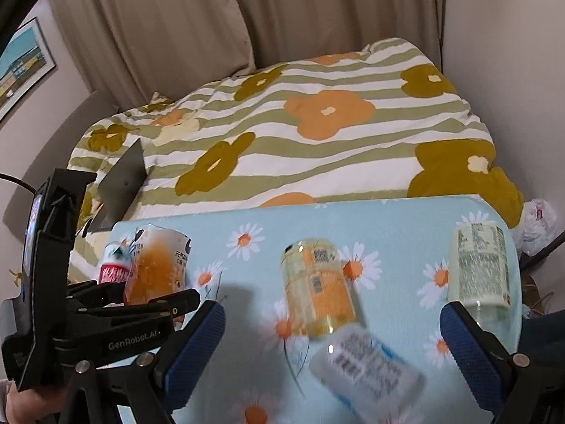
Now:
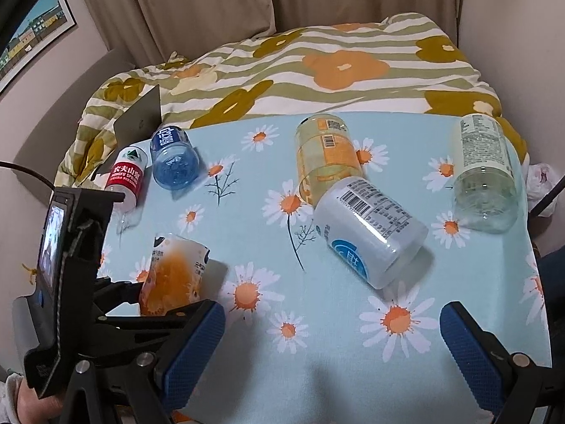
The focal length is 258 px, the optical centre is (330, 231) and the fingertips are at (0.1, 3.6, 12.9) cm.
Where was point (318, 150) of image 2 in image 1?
[307, 297]
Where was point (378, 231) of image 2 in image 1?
[370, 393]
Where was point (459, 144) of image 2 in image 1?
[455, 255]
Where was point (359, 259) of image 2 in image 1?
[354, 410]
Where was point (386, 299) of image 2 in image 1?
[380, 422]
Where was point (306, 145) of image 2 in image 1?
[293, 285]
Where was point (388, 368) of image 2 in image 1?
out of view
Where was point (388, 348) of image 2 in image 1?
out of view
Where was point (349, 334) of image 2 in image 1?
out of view
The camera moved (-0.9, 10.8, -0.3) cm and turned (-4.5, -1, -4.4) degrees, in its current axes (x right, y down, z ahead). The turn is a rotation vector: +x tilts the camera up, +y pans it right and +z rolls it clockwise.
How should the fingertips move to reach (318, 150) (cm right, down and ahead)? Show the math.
Match in image 1: (307, 297)
Lens distortion: small
Without the rotation = (307, 297) rotated by (4.5, 1, 4.4) degrees = (308, 274)
Disparity in y = 274 - 150 = 124 px
Pixels from centre = 274 - 231 = 43 px
Depth = (focal length × move down - pixels from centre × move ahead) / disparity = (258 × 10.8 - 43 × (-0.3)) / 124 = (2786.4 - (-12.9)) / 124 = 2799.3 / 124 = 22.6 cm
Right of the camera ≈ -1.1 cm
Down from the camera ≈ -7.3 cm
From the fingertips = (right, down, depth) - fingertips = (-1.1, -7.3, 22.6) - (0.1, 3.6, 12.9) = (-1.2, -10.9, 9.7) cm
Would the fingertips close on that exact spot? no
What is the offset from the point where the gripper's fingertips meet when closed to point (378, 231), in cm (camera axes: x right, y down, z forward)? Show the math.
Match in image 1: (370, 393)
Lens distortion: too large to triangulate
Estimated depth ≈ 17.3 cm
Right of the camera = (x - centre x) × depth / focal length = (378 - 330) × 17.3 / 258 = 3.2 cm
Down from the camera = (y - centre y) × depth / focal length = (231 - 231) × 17.3 / 258 = 0.0 cm
From the fingertips = (right, down, depth) - fingertips = (3.2, 0.0, 17.3) - (0.1, 3.6, 12.9) = (3.1, -3.6, 4.4) cm
Would the fingertips close on that exact spot? no
